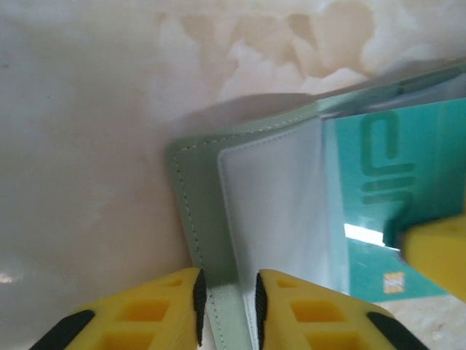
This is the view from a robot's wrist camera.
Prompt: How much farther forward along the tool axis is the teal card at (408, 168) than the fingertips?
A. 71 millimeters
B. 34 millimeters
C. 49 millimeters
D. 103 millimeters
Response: B

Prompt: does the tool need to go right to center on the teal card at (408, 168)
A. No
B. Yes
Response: B

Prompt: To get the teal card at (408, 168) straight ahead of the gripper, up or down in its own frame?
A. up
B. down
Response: A

